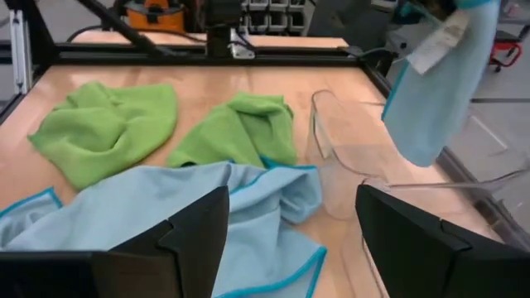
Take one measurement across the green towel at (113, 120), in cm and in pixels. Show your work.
Physical size ≈ 22.8 cm
Endpoints: (53, 162), (165, 85)
Apparent size = √((165 − 53)² + (162 − 85)²) = 136 px
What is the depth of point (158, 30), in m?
0.726
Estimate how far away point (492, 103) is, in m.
2.388
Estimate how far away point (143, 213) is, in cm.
32.4
